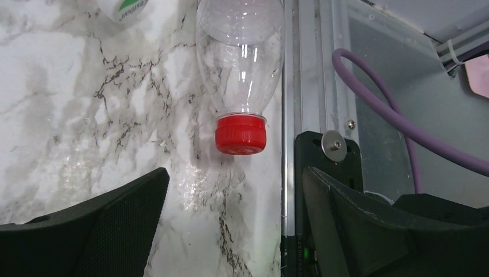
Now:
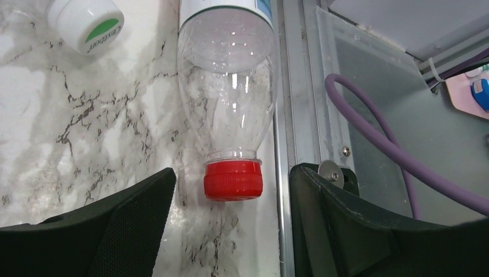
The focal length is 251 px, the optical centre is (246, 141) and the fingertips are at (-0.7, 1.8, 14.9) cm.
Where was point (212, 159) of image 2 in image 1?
[223, 114]
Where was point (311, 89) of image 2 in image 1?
[320, 65]
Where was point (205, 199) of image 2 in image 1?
[216, 151]
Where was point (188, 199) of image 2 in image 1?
[201, 153]
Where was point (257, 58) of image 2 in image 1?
[269, 32]
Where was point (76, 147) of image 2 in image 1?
[109, 102]
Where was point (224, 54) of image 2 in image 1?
[238, 28]
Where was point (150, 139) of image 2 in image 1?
[171, 100]
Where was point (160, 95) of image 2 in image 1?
[179, 62]
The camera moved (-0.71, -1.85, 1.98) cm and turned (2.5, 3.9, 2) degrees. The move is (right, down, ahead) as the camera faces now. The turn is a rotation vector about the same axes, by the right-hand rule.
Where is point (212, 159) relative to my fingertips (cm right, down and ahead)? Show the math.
Same point in image 1: (223, 114)
Lens distortion: small
With the camera's turn undone = (223, 114) rotated by (-2.5, -3.9, -2) degrees = (205, 126)
Shift in y = 126 − 159 = -33 px
Pixels from centre = 126 − 141 = -15 px
Depth = (focal length × move down − pixels from centre × move ahead) / shift = (251 × (-1.85) − (-15) × 1.98) / (-33) = (-464.35 − (-29.7)) / (-33) = -434.65 / (-33) = 13.2 cm
Right of the camera = (x − centre x) × depth / focal length = (212 − 246) × 13.2 / 251 = -1.8 cm
Down from the camera = (y − centre y) × depth / focal length = (159 − 141) × 13.2 / 251 = 0.9 cm
Offset = (right, down, depth) − fingertips = (-1.8, 0.9, 13.2) − (-0.7, 1.8, 14.9) = (-1.1, -0.9, -1.7) cm
Between the fingers? no
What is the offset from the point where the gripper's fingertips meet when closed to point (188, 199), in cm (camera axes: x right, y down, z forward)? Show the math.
Same point in image 1: (201, 153)
Lens distortion: small
With the camera's turn undone = (201, 153) rotated by (-2.5, -3.9, -2) degrees = (184, 166)
Shift in y = 166 − 199 = -33 px
Pixels from centre = 166 − 141 = 25 px
Depth = (focal length × move down − pixels from centre × move ahead) / shift = (251 × (-1.85) − 25 × 1.98) / (-33) = (-464.35 − 49.5) / (-33) = -513.85 / (-33) = 15.6 cm
Right of the camera = (x − centre x) × depth / focal length = (188 − 246) × 15.6 / 251 = -3.6 cm
Down from the camera = (y − centre y) × depth / focal length = (199 − 141) × 15.6 / 251 = 3.6 cm
Offset = (right, down, depth) − fingertips = (-3.6, 3.6, 15.6) − (-0.7, 1.8, 14.9) = (-2.9, 1.8, 0.7) cm
Between the fingers? maybe
